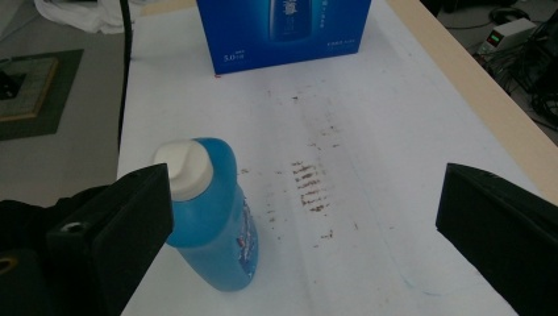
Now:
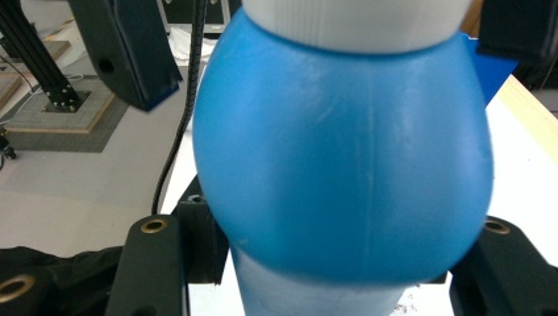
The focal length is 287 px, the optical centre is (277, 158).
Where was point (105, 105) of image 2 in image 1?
[47, 86]
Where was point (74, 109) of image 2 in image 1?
[12, 95]
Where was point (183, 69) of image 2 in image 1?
[119, 35]
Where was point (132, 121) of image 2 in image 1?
[79, 97]
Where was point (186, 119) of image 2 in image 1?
[126, 65]
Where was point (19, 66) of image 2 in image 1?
out of view
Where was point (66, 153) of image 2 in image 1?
[17, 140]
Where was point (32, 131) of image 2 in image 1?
out of view
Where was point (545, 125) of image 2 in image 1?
[426, 28]
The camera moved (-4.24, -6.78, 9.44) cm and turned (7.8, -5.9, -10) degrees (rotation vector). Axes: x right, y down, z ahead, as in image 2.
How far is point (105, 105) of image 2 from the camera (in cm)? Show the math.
Same point in image 1: (47, 86)
Lens distortion: small
Without the rotation = (47, 86) rotated by (-7.8, 5.9, 10) degrees = (109, 97)
Shift in y = 97 − 105 = -8 px, too small to triangulate
Depth by eye ≈ 145.5 cm
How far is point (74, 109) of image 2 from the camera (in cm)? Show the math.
Same point in image 1: (12, 95)
Lens distortion: small
Without the rotation = (12, 95) rotated by (-7.8, 5.9, 10) degrees = (78, 101)
Shift in y = 101 − 109 = -8 px, too small to triangulate
Depth by eye ≈ 141.9 cm
